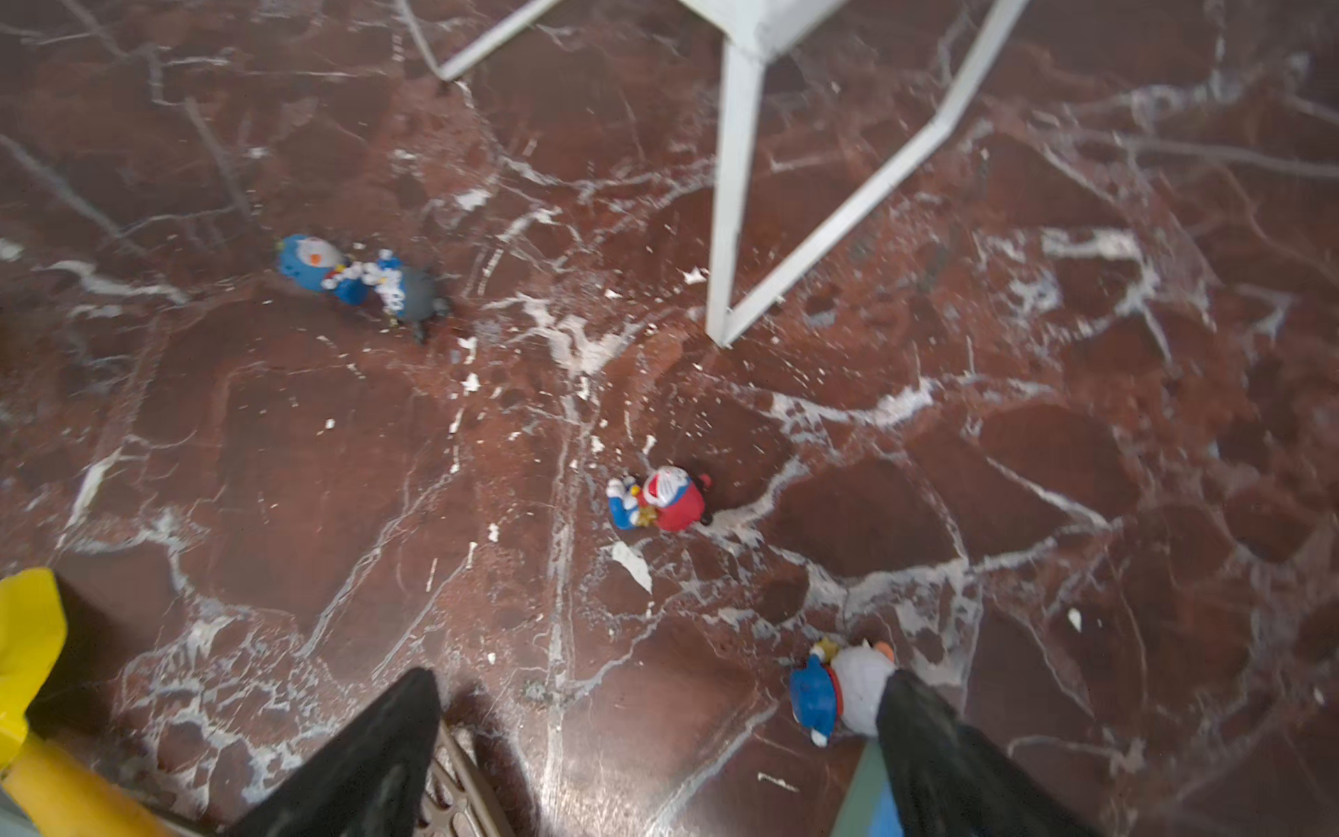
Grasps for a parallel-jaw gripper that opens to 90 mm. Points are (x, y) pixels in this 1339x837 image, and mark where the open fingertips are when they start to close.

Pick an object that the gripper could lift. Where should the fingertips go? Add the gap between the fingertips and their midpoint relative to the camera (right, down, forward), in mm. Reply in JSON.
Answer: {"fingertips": [[354, 326], [403, 250]], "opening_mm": 53, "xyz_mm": [-166, -76, 288]}

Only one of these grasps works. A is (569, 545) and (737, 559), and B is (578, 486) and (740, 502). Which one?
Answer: B

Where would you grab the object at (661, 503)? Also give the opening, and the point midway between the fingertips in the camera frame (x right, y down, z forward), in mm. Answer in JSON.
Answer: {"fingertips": [[657, 452], [657, 557]], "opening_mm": 49, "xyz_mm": [2, 38, 235]}

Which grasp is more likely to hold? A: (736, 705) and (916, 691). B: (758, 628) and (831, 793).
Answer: A

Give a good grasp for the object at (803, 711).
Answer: [[789, 767], [865, 600]]

